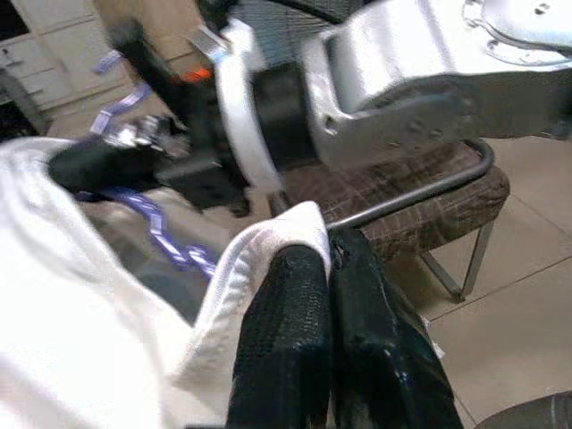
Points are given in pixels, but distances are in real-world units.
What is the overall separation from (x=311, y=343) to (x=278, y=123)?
0.12 meters

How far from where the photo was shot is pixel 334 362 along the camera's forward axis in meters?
0.06

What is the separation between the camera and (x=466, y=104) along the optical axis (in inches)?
5.59

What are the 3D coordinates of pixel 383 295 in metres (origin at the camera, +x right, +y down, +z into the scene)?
(0.018, 0.015, 0.068)

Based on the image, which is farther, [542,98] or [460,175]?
[460,175]

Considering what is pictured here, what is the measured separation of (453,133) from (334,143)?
0.05m

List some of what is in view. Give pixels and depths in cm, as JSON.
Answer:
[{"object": "white garment", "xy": [259, 260], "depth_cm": 8.8}]

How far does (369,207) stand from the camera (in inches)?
26.17

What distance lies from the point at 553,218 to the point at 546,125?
1.14 meters

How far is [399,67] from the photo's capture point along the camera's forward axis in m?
0.13

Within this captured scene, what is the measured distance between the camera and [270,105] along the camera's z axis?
15.6 cm

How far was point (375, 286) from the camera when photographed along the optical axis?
6.9 cm

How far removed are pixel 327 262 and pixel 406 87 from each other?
0.09m

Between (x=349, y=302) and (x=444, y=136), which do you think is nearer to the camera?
(x=349, y=302)

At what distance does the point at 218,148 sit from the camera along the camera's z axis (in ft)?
0.53

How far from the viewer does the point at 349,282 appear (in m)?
0.07

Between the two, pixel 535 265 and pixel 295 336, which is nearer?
pixel 295 336

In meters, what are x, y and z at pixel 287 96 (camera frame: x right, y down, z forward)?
(0.000, -0.051, 0.155)
